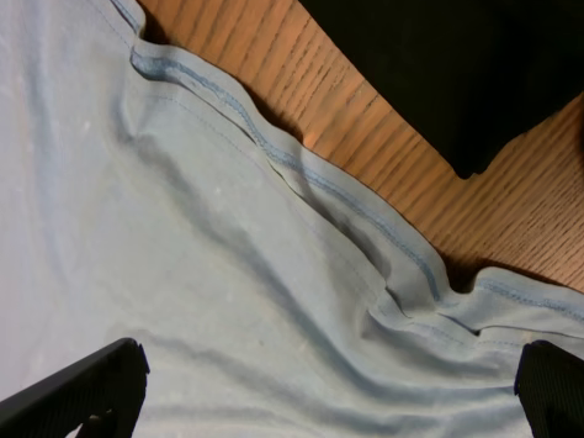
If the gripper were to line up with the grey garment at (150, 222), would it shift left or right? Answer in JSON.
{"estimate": "left"}
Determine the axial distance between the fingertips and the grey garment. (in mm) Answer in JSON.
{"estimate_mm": 144}
